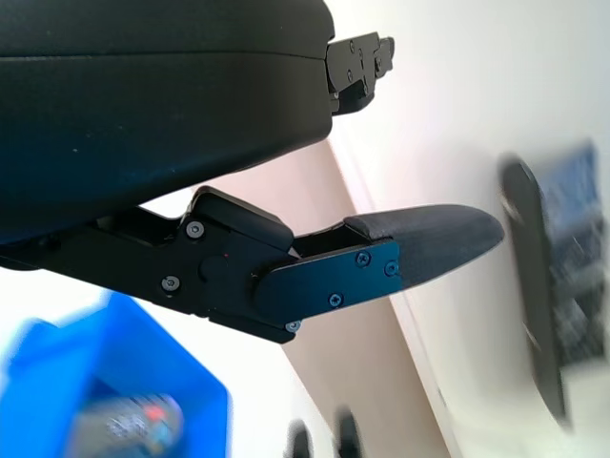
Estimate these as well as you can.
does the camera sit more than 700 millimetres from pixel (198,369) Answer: No.
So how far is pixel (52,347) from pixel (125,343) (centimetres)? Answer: Approx. 4.7 centimetres.
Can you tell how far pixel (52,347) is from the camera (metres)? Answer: Approx. 0.217 metres.
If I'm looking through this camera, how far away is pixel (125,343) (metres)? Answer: Approx. 0.256 metres.
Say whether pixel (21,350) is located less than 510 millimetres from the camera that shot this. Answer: Yes.
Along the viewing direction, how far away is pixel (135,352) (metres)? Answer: Approx. 0.264 metres.
